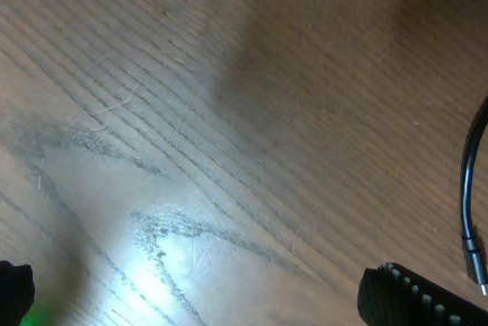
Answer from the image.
With 0.04 meters more along my pointing direction, would I still be short of the small plug?
1: No
2: Yes
2
If I wanted my jaws lined up with the small plug, how far would I slide sideways?
1: 0.146 meters to the left
2: 0.146 meters to the right
2
